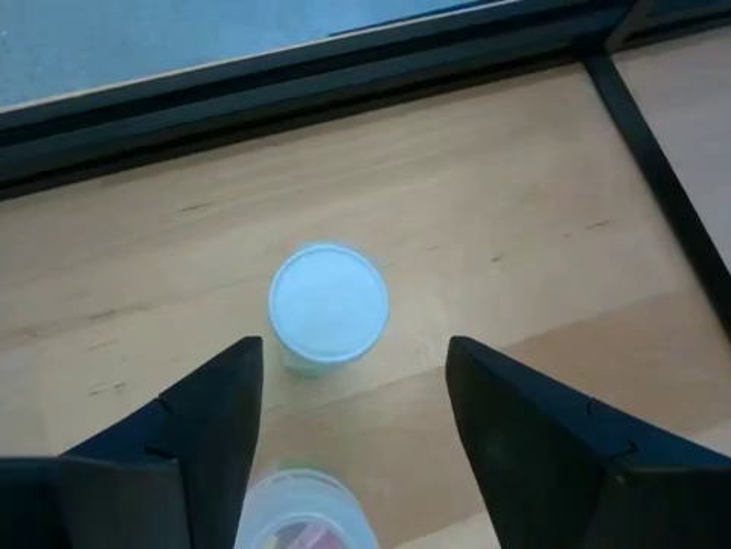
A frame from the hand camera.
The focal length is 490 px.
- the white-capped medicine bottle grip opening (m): 0.026
